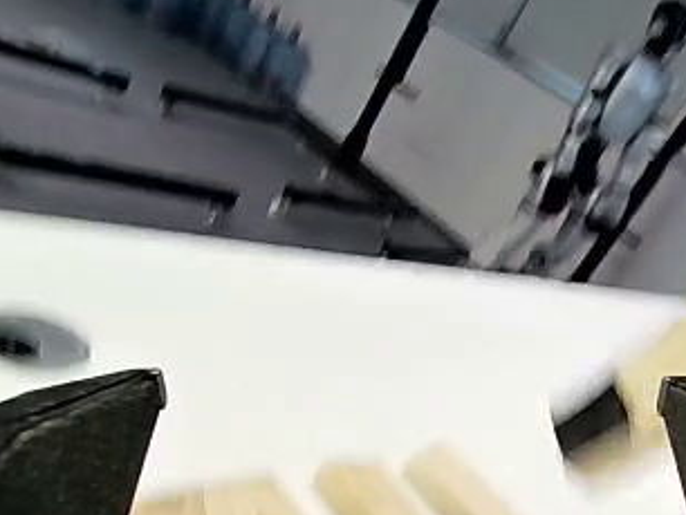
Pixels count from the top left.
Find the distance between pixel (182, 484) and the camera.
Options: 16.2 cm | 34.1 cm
34.1 cm
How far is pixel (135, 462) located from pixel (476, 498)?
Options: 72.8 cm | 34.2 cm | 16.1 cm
34.2 cm
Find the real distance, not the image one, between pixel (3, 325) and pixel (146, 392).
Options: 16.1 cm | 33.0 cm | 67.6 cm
33.0 cm
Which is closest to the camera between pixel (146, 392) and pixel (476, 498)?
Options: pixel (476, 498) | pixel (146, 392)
pixel (146, 392)
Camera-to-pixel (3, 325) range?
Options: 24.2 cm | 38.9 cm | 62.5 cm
38.9 cm
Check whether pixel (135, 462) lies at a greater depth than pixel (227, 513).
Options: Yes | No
No
